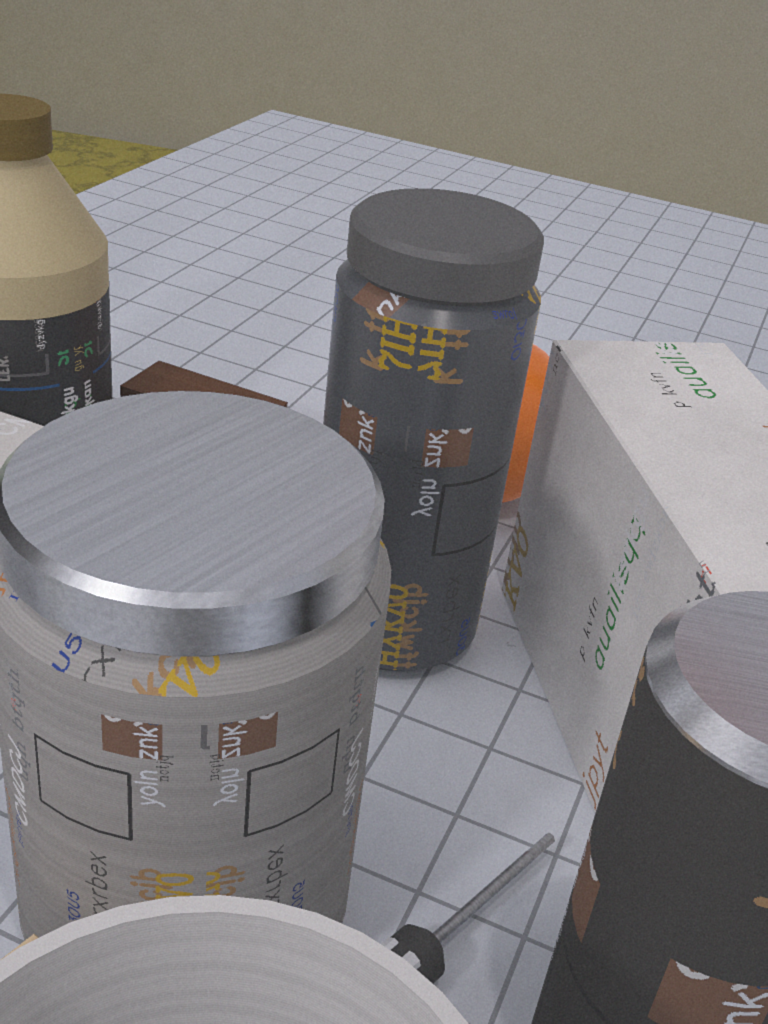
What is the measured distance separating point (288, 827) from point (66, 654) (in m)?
0.063

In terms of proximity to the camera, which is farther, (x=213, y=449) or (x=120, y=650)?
(x=213, y=449)

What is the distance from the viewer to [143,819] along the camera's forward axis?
22.8 centimetres

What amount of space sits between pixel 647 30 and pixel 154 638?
3.130 m

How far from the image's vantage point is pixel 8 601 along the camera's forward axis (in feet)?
0.729

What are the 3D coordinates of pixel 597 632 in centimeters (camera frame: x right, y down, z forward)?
(6.4, 3.6, 34.3)

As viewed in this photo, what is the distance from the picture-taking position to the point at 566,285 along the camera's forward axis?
694mm

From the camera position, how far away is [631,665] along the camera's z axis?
31.9cm

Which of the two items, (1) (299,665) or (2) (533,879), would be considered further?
(2) (533,879)

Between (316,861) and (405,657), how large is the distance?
12.8 centimetres

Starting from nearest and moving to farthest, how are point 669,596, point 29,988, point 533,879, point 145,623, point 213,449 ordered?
1. point 29,988
2. point 145,623
3. point 213,449
4. point 669,596
5. point 533,879

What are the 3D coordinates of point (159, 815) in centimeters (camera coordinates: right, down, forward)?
(-4.4, 6.0, 22.7)

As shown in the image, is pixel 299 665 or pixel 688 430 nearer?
pixel 299 665

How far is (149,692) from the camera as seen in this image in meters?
0.209

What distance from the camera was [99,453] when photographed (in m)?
0.238

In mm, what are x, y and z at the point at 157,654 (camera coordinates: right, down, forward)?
(-41, 26, 210)

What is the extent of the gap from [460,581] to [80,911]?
163 mm

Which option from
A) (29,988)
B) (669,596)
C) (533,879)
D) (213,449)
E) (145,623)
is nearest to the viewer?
(29,988)

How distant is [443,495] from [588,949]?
5.85 inches

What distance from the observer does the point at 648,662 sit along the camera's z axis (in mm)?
205

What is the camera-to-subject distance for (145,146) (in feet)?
11.003

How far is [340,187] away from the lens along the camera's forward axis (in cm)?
79.9

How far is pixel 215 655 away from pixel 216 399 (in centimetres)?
7.2
